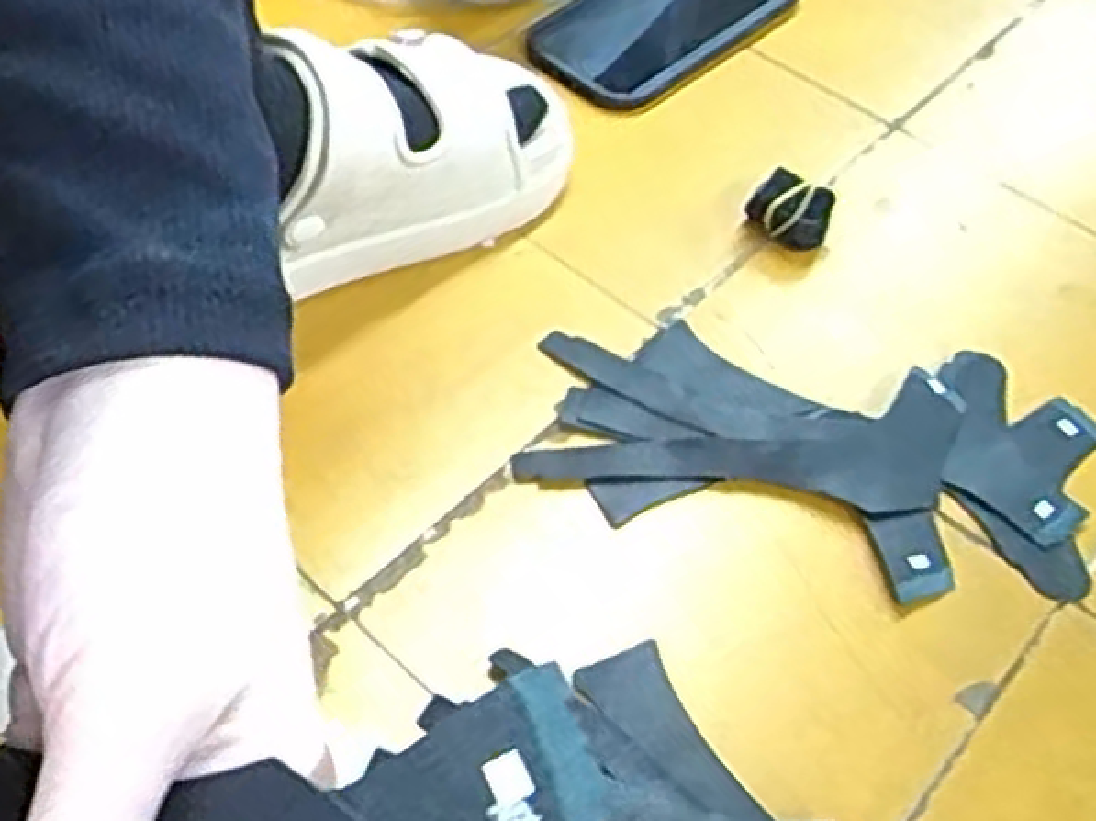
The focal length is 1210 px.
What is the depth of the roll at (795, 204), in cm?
59.8
